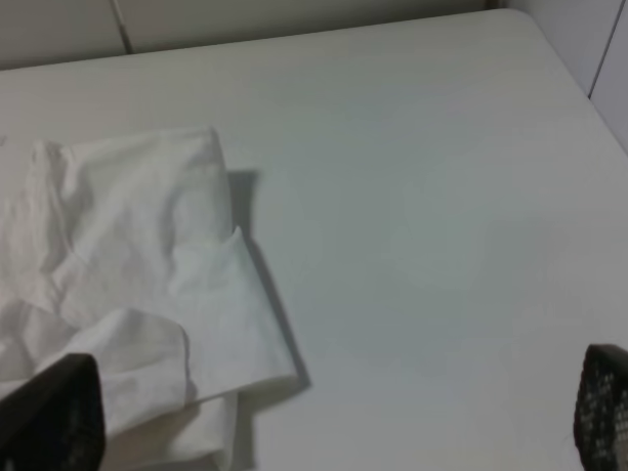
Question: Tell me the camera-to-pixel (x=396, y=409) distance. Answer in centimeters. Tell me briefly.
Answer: About 38.5 cm from the camera.

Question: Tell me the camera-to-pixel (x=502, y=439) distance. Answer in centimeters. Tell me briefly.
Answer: About 36.8 cm from the camera.

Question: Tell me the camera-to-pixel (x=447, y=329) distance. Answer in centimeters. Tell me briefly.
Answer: About 42.0 cm from the camera.

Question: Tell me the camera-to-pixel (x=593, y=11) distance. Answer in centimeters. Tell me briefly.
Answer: About 54.5 cm from the camera.

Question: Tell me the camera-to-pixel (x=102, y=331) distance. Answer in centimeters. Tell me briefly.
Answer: About 37.6 cm from the camera.

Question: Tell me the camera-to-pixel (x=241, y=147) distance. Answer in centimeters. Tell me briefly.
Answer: About 56.6 cm from the camera.

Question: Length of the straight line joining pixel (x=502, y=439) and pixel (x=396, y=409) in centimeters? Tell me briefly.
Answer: Estimated: 6.4 cm.

